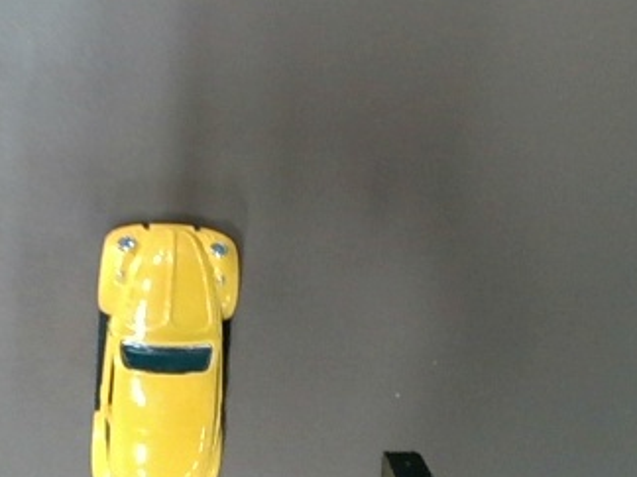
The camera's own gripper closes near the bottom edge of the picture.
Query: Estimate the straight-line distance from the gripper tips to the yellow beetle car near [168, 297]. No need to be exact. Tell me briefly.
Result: Close to 0.08 metres.
